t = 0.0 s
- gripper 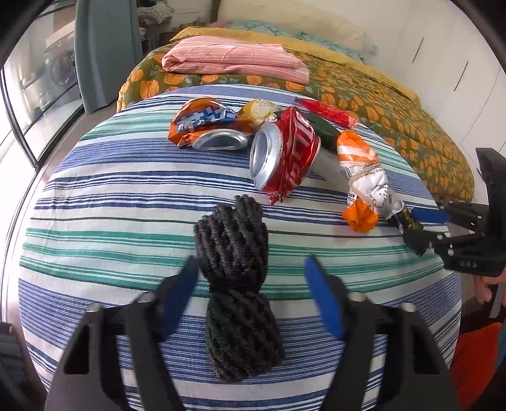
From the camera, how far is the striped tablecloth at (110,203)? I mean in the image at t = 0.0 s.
15.4 cm or so.

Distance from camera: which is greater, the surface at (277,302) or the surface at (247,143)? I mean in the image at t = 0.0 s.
It would be the surface at (247,143).

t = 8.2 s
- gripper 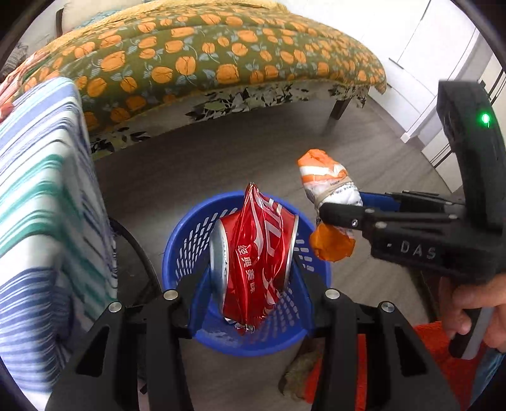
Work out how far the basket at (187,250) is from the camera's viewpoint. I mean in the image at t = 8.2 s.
I'd estimate 31.6 cm.

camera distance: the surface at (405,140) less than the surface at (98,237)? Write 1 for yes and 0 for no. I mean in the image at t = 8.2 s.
0

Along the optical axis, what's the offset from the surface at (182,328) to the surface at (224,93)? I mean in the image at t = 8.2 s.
40.1 cm farther.

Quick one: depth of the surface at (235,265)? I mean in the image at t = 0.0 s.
The depth is 11.0 cm.

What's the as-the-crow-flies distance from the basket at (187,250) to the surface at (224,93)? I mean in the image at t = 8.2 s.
Estimated: 42.0 cm.

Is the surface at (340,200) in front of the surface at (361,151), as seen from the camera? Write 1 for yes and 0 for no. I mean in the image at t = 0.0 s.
0

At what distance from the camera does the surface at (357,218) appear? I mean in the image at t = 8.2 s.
That's 12.0 cm.

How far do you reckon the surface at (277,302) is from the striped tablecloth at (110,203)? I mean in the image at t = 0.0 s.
~17.7 cm

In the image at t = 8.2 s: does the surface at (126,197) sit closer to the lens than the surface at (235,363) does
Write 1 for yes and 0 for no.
0

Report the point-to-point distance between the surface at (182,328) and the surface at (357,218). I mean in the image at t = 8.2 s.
About 12.2 cm, straight-line.

